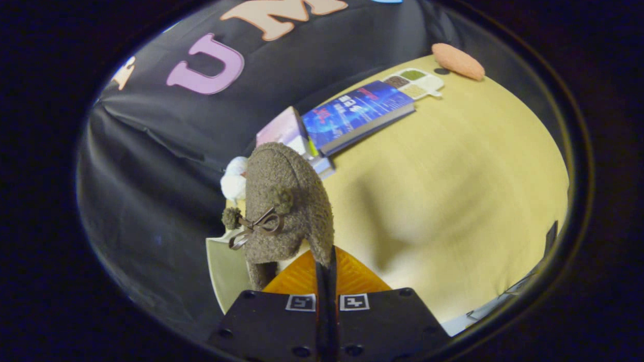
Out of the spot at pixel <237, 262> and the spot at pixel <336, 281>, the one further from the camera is the spot at pixel <237, 262>.
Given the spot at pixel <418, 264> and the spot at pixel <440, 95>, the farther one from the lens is the spot at pixel <440, 95>.
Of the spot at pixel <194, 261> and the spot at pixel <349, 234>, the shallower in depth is the spot at pixel <349, 234>.
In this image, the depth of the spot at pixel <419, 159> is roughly 12 inches.
